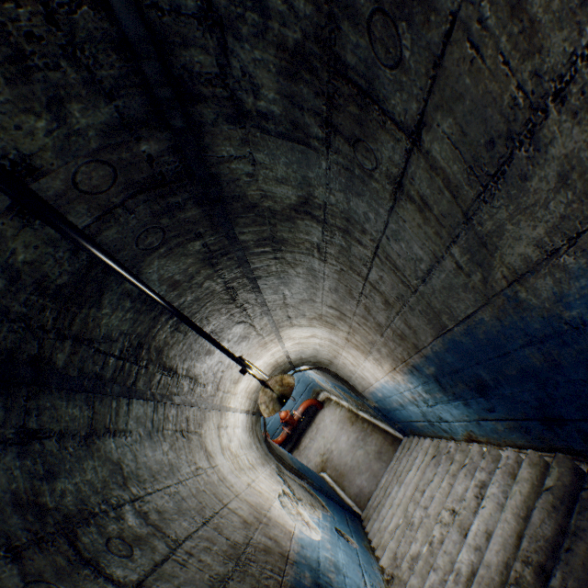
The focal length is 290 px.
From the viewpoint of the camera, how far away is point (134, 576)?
108 centimetres

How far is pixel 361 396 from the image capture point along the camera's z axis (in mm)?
5234

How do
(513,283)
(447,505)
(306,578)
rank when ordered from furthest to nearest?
1. (447,505)
2. (306,578)
3. (513,283)

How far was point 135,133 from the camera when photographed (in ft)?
2.70

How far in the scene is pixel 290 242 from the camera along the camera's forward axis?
1577 mm

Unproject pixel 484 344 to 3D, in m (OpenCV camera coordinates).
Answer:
(1.03, 0.27, 1.58)

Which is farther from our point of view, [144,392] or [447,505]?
[447,505]

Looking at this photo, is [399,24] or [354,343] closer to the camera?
[399,24]

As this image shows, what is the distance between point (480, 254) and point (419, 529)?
11.3 ft

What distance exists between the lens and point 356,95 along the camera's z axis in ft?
2.81

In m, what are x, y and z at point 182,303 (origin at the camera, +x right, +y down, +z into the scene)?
(-0.57, 0.05, 1.51)

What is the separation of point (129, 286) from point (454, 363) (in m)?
1.99

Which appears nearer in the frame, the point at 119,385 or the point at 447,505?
the point at 119,385

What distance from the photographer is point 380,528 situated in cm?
416

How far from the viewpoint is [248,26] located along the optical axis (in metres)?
0.72

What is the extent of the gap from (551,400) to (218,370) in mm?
2156

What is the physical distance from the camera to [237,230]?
1.37 m

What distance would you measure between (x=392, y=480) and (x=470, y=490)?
2466 millimetres

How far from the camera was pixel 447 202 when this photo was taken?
1.03m

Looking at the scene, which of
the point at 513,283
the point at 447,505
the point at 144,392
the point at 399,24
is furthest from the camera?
the point at 447,505

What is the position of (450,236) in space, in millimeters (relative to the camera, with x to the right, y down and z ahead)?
(609, -223, 1144)

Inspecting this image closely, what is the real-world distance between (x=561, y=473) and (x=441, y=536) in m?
1.46

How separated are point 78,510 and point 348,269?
1.60 metres
